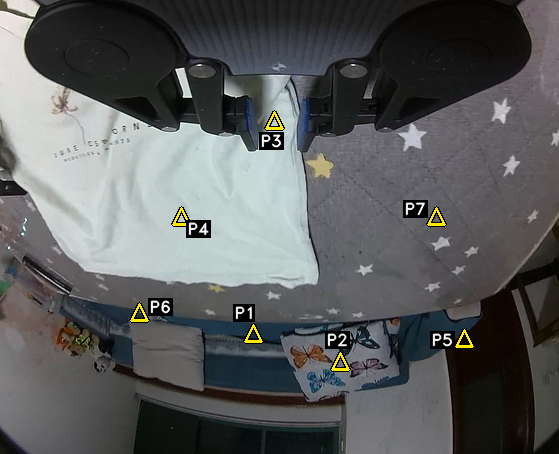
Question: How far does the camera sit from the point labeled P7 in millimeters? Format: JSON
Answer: {"result_mm": 227}

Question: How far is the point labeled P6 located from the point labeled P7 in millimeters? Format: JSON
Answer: {"result_mm": 1751}

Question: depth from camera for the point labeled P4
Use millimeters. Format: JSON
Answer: {"result_mm": 248}

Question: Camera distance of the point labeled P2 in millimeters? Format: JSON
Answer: {"result_mm": 1199}

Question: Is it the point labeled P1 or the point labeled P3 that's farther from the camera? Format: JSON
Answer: {"result": "point labeled P1"}

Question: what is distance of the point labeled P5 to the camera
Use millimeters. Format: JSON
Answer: {"result_mm": 1420}

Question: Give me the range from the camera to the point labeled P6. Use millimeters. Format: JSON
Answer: {"result_mm": 1445}

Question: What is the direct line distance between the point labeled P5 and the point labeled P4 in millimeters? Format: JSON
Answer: {"result_mm": 2180}

